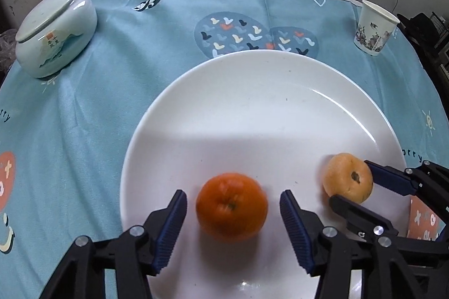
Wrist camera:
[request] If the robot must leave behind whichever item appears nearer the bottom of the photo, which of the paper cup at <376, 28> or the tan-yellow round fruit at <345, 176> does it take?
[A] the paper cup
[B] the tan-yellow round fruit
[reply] A
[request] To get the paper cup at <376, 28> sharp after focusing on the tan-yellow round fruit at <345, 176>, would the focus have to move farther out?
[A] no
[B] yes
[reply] B
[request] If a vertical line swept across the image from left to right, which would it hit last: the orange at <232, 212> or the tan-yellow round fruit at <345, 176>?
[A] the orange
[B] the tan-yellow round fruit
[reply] B
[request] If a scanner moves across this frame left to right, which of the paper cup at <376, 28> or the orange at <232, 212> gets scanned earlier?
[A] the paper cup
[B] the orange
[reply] B
